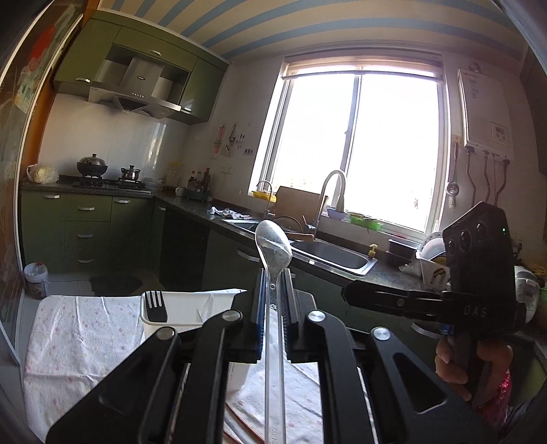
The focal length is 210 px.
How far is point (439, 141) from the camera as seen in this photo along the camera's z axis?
0.95m

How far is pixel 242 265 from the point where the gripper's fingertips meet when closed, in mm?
856

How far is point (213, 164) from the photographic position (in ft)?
6.51

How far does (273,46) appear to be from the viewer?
1.46 metres

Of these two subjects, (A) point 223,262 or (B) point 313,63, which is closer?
(A) point 223,262

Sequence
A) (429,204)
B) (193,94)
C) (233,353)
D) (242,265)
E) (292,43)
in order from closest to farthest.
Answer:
(233,353) → (242,265) → (429,204) → (292,43) → (193,94)

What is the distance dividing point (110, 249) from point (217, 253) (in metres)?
1.13

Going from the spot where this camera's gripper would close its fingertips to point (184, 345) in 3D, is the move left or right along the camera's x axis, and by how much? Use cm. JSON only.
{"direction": "left", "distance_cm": 3.5}

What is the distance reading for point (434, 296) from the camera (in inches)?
3.95

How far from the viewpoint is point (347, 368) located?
0.05 m

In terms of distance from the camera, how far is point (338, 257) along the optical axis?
1.10 meters

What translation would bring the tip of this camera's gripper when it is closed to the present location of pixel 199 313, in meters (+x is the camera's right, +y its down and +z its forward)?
(-0.091, 0.078, 0.108)

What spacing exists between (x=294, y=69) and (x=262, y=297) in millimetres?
2089

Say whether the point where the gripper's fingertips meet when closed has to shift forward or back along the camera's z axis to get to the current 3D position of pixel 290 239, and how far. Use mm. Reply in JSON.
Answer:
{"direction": "forward", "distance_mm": 941}

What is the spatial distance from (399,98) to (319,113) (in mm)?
660

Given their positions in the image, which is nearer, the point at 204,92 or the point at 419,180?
the point at 419,180

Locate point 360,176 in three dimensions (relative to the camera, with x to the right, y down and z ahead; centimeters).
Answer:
(60.5, -32.3, 131.6)

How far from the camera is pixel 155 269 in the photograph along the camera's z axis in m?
1.62

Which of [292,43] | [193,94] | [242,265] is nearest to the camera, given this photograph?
[242,265]

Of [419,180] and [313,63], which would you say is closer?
[419,180]

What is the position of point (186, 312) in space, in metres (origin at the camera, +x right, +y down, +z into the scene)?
(-0.107, 0.111, 0.232)

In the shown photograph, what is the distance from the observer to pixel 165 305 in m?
0.22

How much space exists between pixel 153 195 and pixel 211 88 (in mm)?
1292

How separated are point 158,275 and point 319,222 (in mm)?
1394

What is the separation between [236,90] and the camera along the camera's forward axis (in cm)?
183.8

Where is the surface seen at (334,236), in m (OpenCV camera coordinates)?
(0.388, 0.077, 1.271)

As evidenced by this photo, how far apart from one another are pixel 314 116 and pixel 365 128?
0.44 meters
